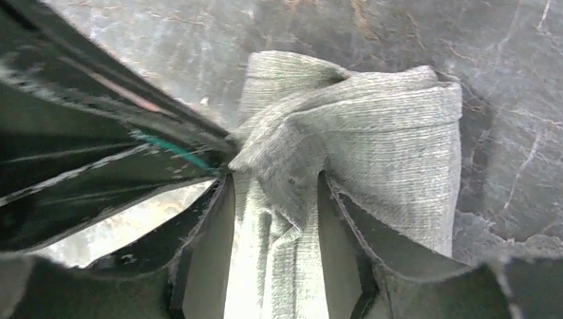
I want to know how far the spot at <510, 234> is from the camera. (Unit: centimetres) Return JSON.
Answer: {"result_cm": 13.7}
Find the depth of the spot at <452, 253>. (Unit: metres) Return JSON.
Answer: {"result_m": 0.147}
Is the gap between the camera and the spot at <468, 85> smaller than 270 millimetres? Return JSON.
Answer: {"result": true}
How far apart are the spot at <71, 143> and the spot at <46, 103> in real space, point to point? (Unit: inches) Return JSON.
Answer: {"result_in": 0.6}
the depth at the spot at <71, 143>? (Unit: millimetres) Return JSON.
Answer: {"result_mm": 117}
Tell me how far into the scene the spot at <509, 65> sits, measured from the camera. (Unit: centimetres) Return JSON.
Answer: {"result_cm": 13.4}
